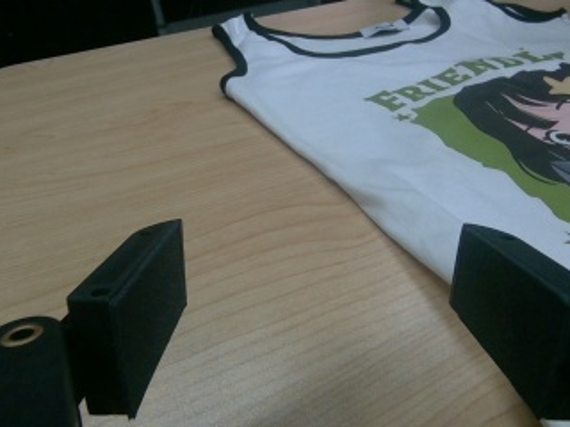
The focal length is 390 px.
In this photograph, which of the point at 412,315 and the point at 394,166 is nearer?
the point at 412,315

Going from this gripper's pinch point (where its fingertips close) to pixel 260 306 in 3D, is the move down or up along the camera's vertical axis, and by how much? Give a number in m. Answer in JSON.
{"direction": "down", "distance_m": 0.029}

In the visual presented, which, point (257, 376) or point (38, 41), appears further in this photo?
point (38, 41)

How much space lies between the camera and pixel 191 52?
0.385 meters

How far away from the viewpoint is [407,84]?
28.9 cm

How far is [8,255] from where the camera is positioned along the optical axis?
0.182 metres

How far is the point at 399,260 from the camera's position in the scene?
164mm

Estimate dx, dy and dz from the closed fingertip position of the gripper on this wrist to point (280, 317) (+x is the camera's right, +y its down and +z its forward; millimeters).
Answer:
(-10, 32, 33)

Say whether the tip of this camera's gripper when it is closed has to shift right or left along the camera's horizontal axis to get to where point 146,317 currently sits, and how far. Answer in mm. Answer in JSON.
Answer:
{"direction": "left", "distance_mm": 36}

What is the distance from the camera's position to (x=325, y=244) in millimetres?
174

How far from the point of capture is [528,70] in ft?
0.957

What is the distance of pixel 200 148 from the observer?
0.800ft

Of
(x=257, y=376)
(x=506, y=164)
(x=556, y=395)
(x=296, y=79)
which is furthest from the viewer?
(x=296, y=79)

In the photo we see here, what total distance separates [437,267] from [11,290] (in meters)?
0.178

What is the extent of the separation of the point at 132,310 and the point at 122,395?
0.015 m

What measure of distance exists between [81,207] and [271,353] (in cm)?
13.8

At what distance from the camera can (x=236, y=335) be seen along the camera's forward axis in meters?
0.142

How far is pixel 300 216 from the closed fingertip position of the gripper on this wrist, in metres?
0.076

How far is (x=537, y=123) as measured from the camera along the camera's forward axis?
234mm

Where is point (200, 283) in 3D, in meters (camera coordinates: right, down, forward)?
(-0.035, 0.029, 0.162)

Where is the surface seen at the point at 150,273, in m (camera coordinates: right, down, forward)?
(-0.027, 0.012, 0.078)

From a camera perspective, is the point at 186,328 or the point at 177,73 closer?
the point at 186,328

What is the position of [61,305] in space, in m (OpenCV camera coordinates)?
(-0.092, 0.038, 0.158)

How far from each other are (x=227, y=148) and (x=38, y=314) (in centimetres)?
13.5

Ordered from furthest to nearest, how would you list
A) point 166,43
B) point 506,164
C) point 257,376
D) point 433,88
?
1. point 166,43
2. point 433,88
3. point 506,164
4. point 257,376

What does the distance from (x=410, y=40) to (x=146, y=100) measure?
245 mm

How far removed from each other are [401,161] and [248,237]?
9.4cm
